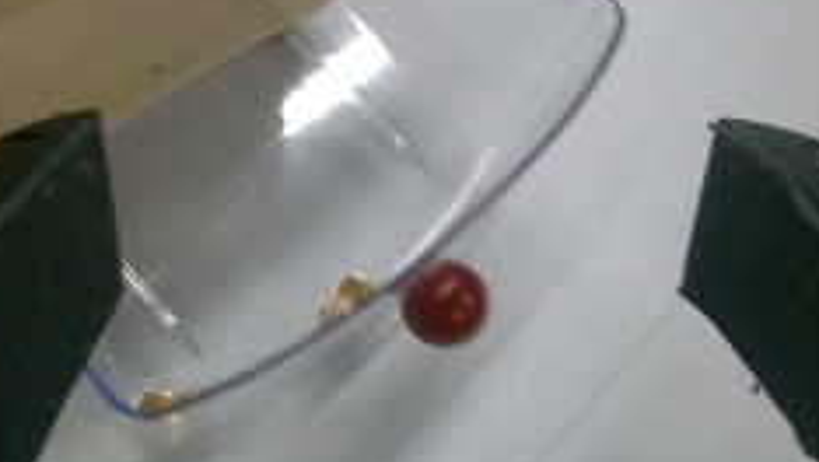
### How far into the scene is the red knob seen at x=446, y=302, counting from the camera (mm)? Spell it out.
One hundred forty-five millimetres

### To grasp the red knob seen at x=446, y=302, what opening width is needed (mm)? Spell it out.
Seventeen millimetres

